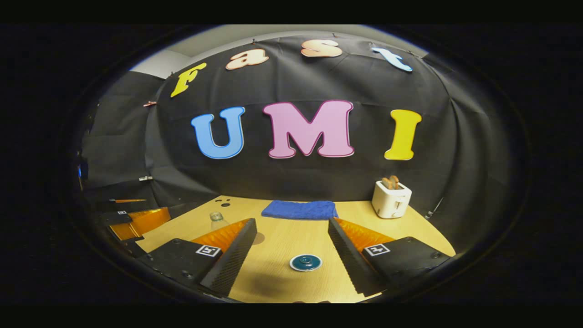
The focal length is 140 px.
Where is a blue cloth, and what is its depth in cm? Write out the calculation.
Location: (300, 209)
Endpoints: (263, 209), (336, 210)
Apparent span = √((336 - 263)² + (210 - 209)²) = 73 px
Real span ≈ 36.7 cm
Depth = focal length × real span / apparent span = 140 × 36.7 / 73 = 70.4 cm
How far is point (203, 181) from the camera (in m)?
0.736
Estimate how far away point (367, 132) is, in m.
0.503
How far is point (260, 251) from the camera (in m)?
0.396
